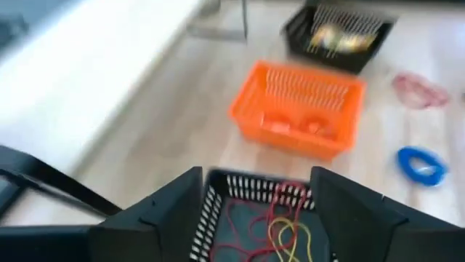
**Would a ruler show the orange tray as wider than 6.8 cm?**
yes

